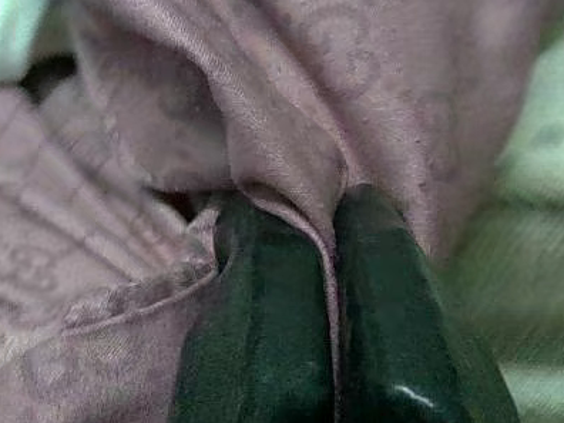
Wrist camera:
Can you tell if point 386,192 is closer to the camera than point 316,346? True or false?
False.
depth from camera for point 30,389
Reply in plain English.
The camera sees point 30,389 at a depth of 3.7 inches.
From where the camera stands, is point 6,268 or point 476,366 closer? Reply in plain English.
In the comparison between point 6,268 and point 476,366, the closer to the camera is point 476,366.
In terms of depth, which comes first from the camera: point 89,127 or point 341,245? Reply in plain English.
In the comparison between point 89,127 and point 341,245, the closer to the camera is point 341,245.
